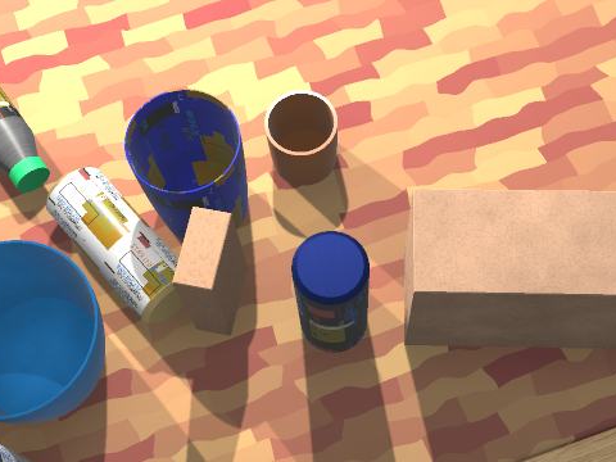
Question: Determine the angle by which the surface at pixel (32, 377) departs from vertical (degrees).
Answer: 90

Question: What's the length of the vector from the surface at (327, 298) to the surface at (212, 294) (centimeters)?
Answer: 8.6

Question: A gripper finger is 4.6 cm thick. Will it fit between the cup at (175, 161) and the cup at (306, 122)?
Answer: no

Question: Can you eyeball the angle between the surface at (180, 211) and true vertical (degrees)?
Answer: 2

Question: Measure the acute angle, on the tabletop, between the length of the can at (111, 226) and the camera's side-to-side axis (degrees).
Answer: 49

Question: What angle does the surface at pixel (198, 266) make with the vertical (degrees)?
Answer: 90

